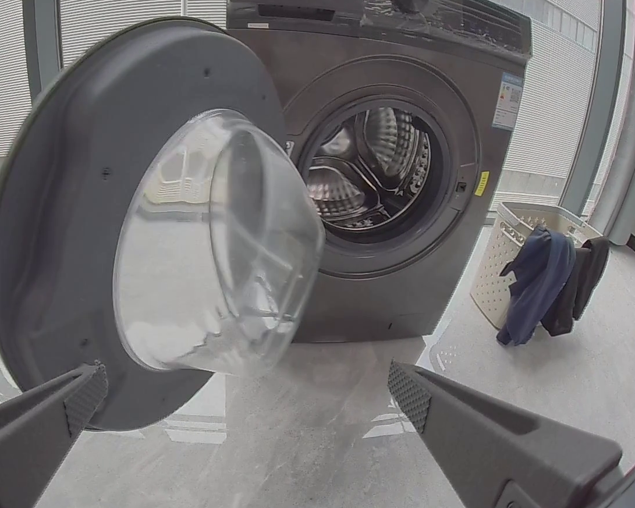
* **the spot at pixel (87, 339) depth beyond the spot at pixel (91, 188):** 3.0 cm
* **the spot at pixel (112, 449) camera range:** 46.5 cm
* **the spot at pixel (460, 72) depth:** 48.6 cm
